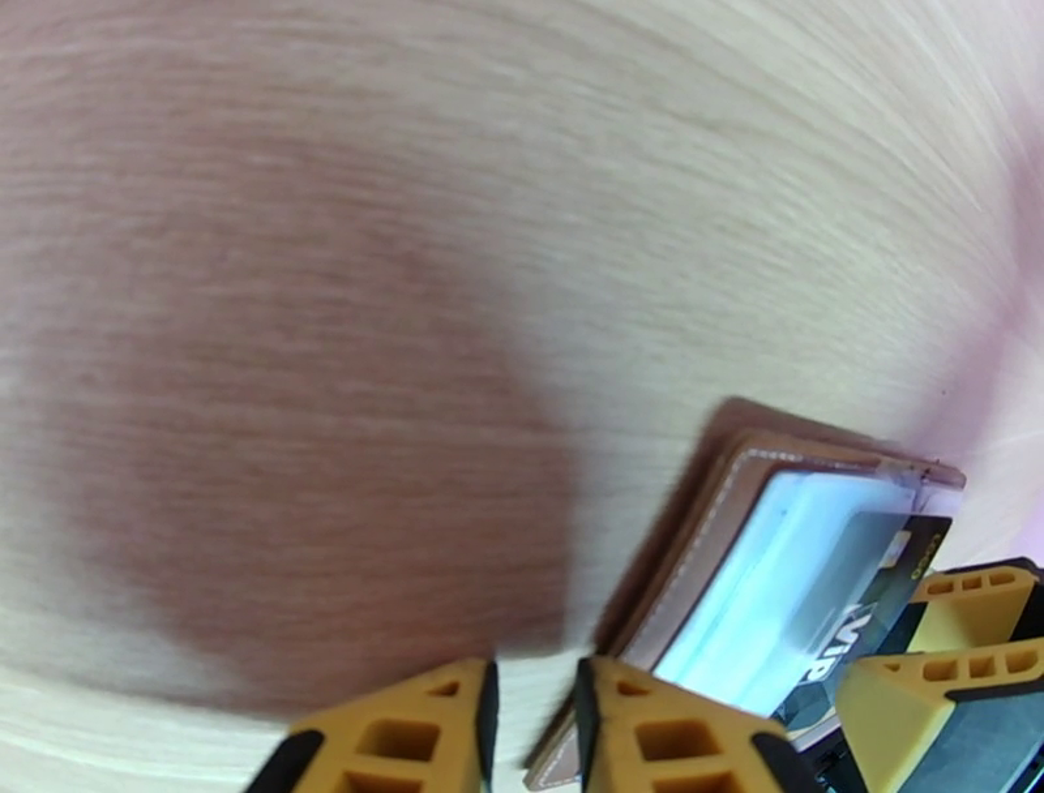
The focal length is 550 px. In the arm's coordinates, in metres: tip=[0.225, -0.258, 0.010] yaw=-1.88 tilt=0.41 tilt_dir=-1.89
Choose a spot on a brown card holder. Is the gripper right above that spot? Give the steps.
Brown card holder: pixel (654, 609)
Going straight down, the gripper lands at: (530, 660)
Error right in the image ≈ 0.020 m
Error up in the image ≈ 0.012 m
Image right, in the arm's axes = (cos(yaw), sin(yaw)) = (cos(-1.88), sin(-1.88)) = (-0.304, -0.953)
Image up, in the arm's axes = (-sin(yaw), cos(yaw)) = (0.953, -0.304)
Move = error right × image right + error up × image up = 0.020 × (-0.304, -0.953) + 0.012 × (0.953, -0.304) = (0.005, -0.023) m
Target = tip + move = (0.225, -0.258) + (0.005, -0.023) = (0.230, -0.281) m
Length of the move = √(0.005² + (-0.023)²) = 0.024 m
Lined up (within 0.02 m)? 0.024 ≥ 0.02, so no
